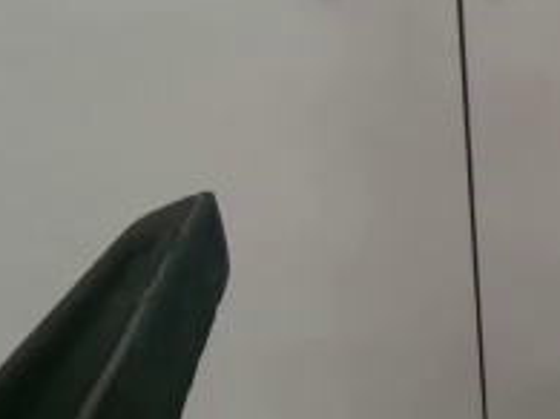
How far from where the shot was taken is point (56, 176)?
1.733ft

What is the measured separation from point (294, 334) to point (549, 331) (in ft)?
0.506

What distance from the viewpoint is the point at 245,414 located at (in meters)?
0.640

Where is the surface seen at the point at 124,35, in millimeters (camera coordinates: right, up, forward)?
(-67, 79, 462)

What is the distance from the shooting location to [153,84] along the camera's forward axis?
47.8 centimetres

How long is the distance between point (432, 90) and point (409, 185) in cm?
6.0

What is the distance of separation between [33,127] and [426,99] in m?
0.196

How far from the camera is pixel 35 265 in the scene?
57.6 centimetres

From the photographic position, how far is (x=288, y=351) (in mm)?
592

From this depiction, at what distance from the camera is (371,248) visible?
524mm

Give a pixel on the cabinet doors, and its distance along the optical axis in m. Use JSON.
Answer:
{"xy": [452, 78], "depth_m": 0.444}

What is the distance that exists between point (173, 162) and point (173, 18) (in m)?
0.084

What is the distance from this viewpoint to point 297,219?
20.41 inches

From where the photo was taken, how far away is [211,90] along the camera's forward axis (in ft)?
1.554

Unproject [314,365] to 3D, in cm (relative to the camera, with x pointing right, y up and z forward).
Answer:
(2.3, -9.8, 59.6)
